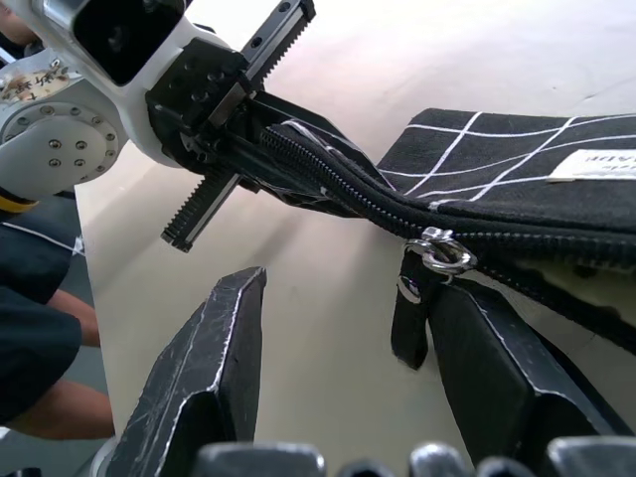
<question>quick check: the spot at pixel x=212, y=378 or the spot at pixel x=230, y=75 closer to cam? Tell me briefly.</question>
<answer>Going with the spot at pixel x=212, y=378.</answer>
<question>Find the depth of the spot at pixel x=584, y=35. Use cm. Answer in a sentence.</question>
<answer>It's about 19.1 centimeters away.</answer>
<question>Give the depth of the spot at pixel x=126, y=31 relative to the camera. Use cm. Tell me briefly.</question>
<answer>Roughly 13.5 centimeters from the viewpoint.</answer>
